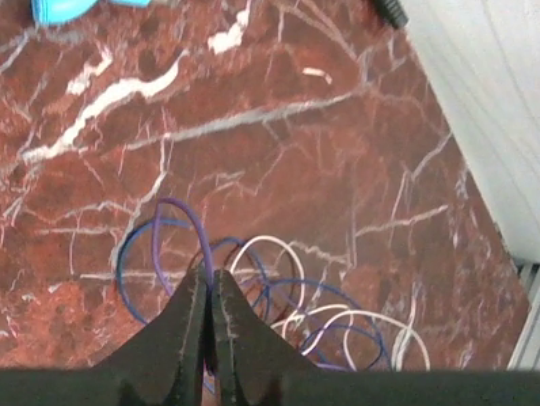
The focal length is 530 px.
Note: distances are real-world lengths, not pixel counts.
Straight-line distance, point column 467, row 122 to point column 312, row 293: 32.7 cm.
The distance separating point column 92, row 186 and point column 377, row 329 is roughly 25.5 cm.
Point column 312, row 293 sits 37.5 cm from the camera.
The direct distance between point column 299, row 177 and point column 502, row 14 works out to 28.0 cm.
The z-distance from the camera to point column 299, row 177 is 37.9 cm.
